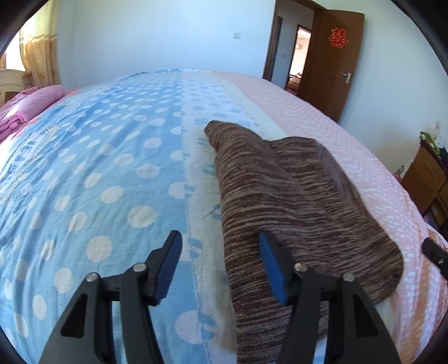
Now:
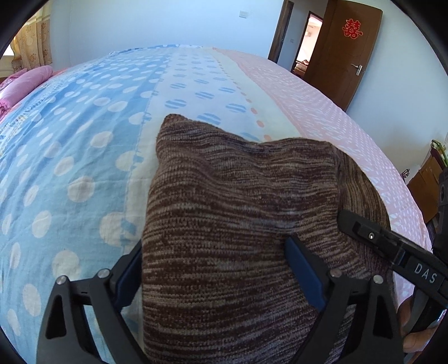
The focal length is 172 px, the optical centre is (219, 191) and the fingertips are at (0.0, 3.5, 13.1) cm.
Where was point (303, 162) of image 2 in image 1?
[297, 149]
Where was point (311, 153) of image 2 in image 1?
[302, 144]
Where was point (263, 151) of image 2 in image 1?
[271, 145]
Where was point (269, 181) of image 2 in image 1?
[277, 160]
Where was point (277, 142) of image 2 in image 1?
[280, 140]
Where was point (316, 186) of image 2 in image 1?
[308, 161]
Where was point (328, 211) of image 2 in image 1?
[318, 174]
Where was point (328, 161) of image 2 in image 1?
[313, 149]
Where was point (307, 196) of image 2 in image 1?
[302, 166]
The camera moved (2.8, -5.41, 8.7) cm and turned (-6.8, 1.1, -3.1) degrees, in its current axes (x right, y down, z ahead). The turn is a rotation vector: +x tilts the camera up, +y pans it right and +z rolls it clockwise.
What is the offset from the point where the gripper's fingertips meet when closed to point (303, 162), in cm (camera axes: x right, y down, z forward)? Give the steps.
Same point in image 1: (297, 149)
Lens distortion: small
Corrected for the turn = (297, 149) rotated by (6.8, -1.1, 3.1) degrees = (298, 131)
Shift in y = 131 - 162 = -31 px
Pixels from centre = 131 - 191 = -60 px
Depth = (focal length × move down - pixels from centre × move ahead) / shift = (172 × (-5.41) - (-60) × 8.7) / (-31) = (-930.52 - (-522)) / (-31) = -408.52 / (-31) = 13.2 cm
Right of the camera ≈ 7.2 cm
Down from the camera ≈ -2.4 cm
From the fingertips = (right, down, depth) - fingertips = (7.2, -2.4, 13.2) - (0.0, 3.5, 13.1) = (7.2, -5.9, 0.1) cm
Between the fingers? no
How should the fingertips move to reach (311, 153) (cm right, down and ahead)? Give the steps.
Same point in image 1: (302, 144)
Lens distortion: significant, but it mostly cancels in the depth
Corrected for the turn = (302, 144) rotated by (6.8, -1.1, 3.1) degrees = (304, 126)
Shift in y = 126 - 153 = -27 px
Pixels from centre = 126 - 191 = -65 px
Depth = (focal length × move down - pixels from centre × move ahead) / shift = (172 × (-5.41) - (-65) × 8.7) / (-27) = (-930.52 - (-565.5)) / (-27) = -365.02 / (-27) = 13.5 cm
Right of the camera ≈ 8.2 cm
Down from the camera ≈ -3.4 cm
From the fingertips = (right, down, depth) - fingertips = (8.2, -3.4, 13.5) - (0.0, 3.5, 13.1) = (8.2, -6.9, 0.4) cm
Between the fingers? no
